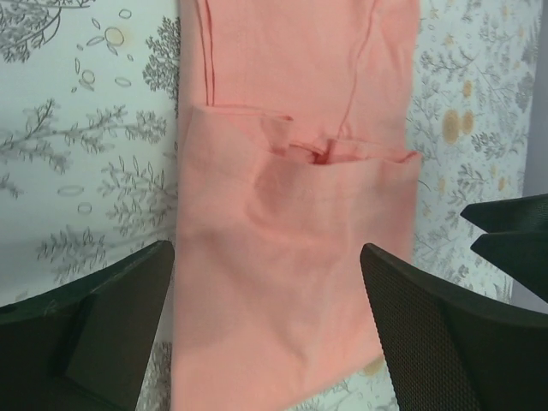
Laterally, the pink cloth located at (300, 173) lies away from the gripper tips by 2.3 centimetres right.
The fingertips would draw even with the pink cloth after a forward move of 8.0 centimetres.
